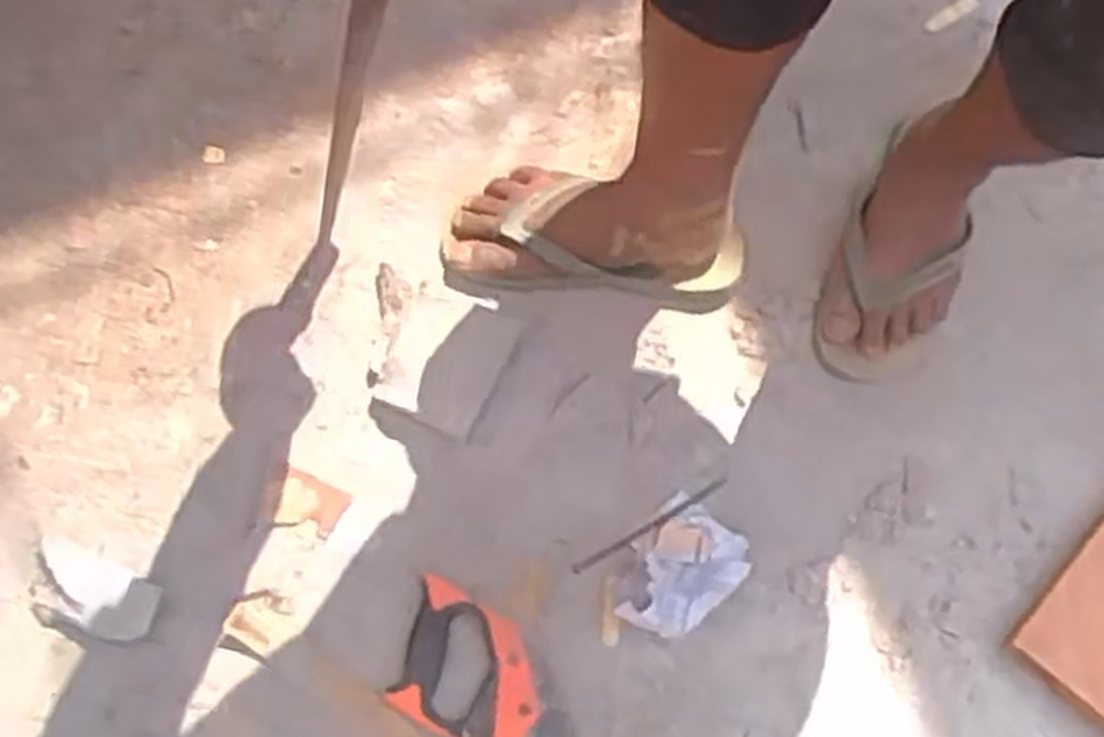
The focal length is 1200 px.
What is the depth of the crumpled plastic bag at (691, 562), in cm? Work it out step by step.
Opposite edges: (722, 522), (635, 629)
Actual span ≈ 12.0 cm
Span in pixels = √((722 − 635)² + (629 − 522)²) = 138 px
Distance = focal length × actual span / span in pixels = 1200 × 12.0 / 138 = 104.3 cm
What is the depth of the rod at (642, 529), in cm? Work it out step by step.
Opposite edges: (574, 573), (723, 476)
Actual span ≈ 15.9 cm
Span in pixels = √((723 − 574)² + (573 − 476)²) = 178 px
Distance = focal length × actual span / span in pixels = 1200 × 15.9 / 178 = 107.2 cm
